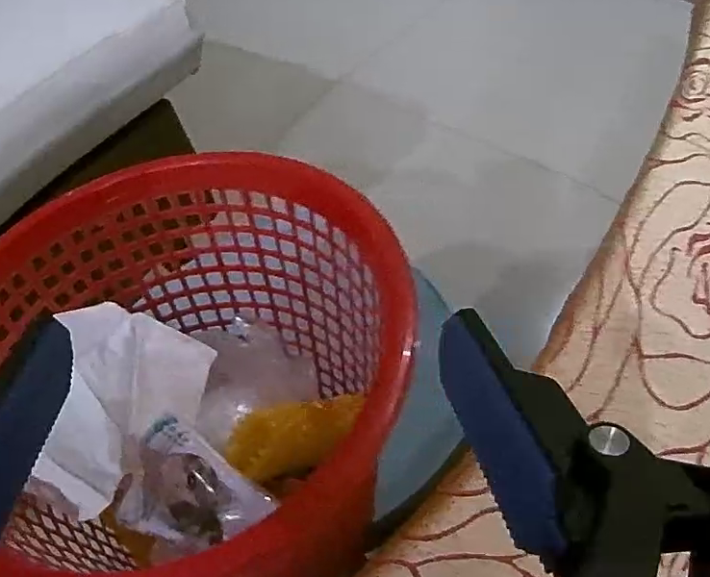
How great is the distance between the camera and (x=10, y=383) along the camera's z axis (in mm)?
87

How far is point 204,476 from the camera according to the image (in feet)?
0.708

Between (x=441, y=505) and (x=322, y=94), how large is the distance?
0.916 m

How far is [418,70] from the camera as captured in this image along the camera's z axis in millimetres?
1023

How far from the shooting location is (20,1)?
0.498 m

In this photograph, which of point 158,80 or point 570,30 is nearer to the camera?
point 158,80

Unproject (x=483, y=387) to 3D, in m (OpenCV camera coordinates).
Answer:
(0.023, 0.018, 0.104)

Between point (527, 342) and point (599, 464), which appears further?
point (527, 342)

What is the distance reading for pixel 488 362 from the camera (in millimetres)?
103

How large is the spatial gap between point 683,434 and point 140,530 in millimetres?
223

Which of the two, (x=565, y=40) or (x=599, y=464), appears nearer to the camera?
(x=599, y=464)

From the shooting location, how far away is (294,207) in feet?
0.859

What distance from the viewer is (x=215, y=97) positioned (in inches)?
42.41

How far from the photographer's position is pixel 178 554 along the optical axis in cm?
22.5

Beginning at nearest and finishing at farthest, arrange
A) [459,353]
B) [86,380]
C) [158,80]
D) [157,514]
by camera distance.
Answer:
1. [459,353]
2. [157,514]
3. [86,380]
4. [158,80]

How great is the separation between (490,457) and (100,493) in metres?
0.186

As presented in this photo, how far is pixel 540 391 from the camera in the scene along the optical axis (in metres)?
0.095

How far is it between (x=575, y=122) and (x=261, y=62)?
0.627 metres

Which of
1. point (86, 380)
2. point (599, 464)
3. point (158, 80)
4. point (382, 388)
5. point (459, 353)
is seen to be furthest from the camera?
point (158, 80)

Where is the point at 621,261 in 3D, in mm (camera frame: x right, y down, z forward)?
(129, -8, 267)

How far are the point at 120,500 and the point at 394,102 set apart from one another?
0.875 metres

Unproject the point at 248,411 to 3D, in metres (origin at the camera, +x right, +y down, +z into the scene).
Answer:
(-0.048, 0.059, 0.274)

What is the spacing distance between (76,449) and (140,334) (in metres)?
0.060
